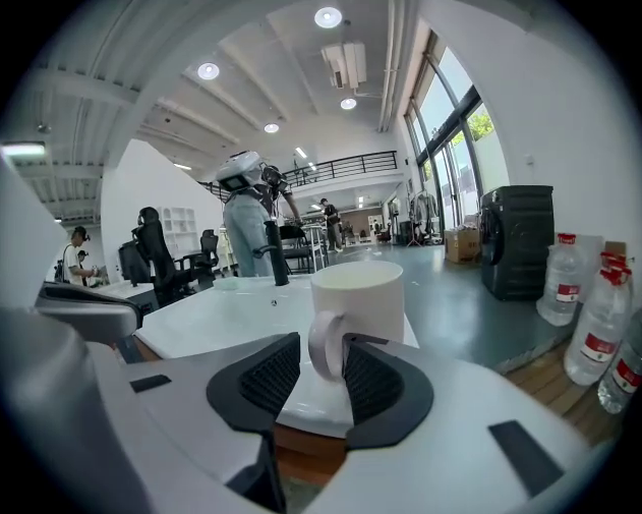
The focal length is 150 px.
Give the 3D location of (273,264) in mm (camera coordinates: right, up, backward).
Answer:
(-134, -20, -421)

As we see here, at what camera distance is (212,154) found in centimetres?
549.8

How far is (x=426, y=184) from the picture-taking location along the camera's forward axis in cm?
366.7

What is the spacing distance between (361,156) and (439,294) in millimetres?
5637

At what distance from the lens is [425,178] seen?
3698 mm

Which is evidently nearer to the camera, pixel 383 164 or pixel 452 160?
pixel 452 160

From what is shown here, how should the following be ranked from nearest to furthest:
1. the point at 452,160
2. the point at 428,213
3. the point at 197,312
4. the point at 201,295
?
the point at 197,312 → the point at 201,295 → the point at 452,160 → the point at 428,213

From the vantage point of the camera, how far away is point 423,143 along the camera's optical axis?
3260 millimetres

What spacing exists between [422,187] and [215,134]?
25.912 feet

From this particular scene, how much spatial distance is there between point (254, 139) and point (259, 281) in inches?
292.00

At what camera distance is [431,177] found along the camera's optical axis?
3310 mm

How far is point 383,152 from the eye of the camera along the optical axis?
4847mm

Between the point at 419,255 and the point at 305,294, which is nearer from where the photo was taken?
the point at 305,294

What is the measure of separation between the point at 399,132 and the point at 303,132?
3.539 m

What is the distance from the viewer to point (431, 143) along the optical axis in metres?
2.703

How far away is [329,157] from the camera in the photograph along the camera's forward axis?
5.331 meters

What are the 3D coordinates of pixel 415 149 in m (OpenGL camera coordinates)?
(2.921, 3.352, -3.756)

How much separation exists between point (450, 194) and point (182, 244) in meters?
6.153

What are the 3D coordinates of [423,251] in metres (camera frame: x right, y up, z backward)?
(2.148, 0.110, -2.872)

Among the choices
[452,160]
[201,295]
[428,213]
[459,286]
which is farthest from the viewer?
[428,213]

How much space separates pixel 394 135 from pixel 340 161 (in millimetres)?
2254

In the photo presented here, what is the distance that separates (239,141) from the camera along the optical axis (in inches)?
210.24

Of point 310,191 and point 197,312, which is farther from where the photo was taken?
point 310,191
